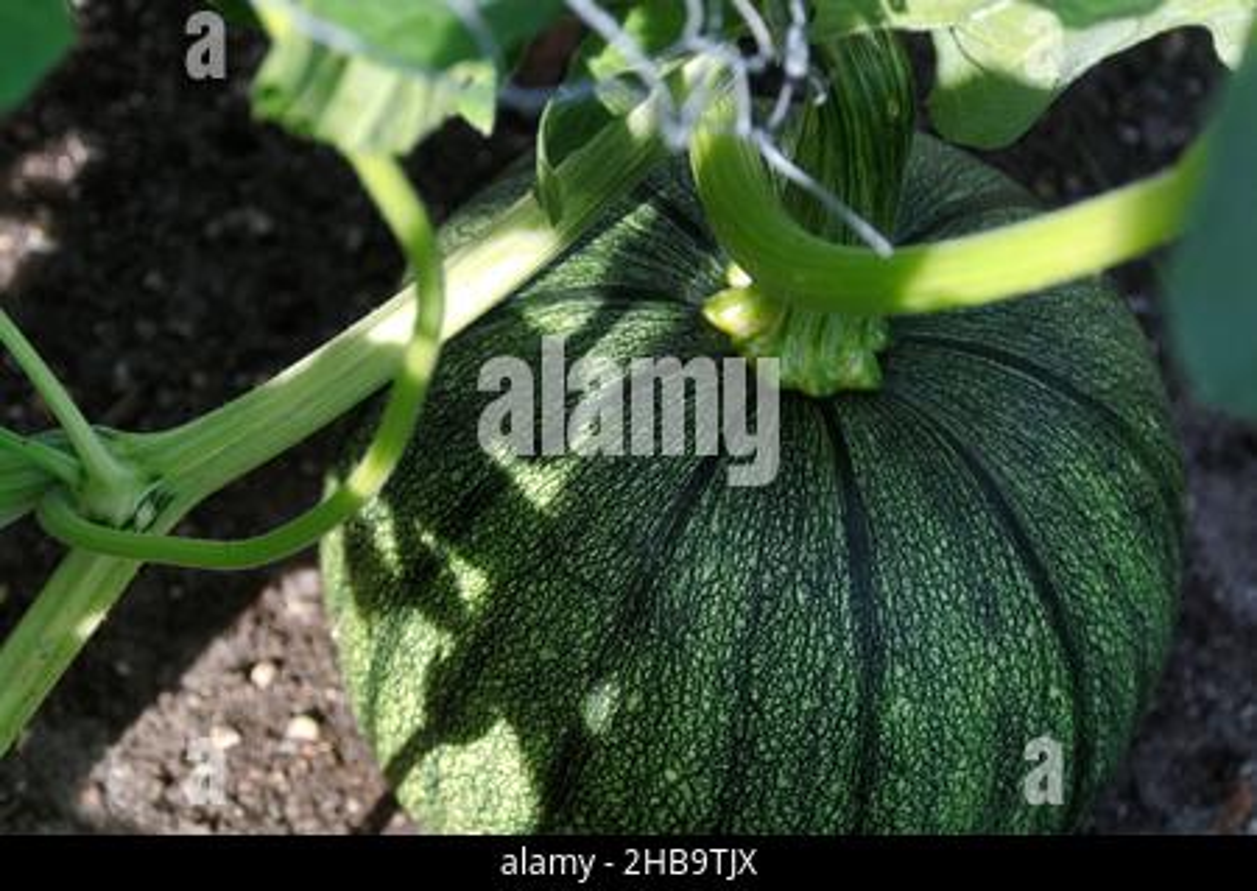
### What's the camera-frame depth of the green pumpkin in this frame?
77.1 cm

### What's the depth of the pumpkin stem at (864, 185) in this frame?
77.3 cm

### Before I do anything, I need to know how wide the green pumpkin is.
22.7 cm

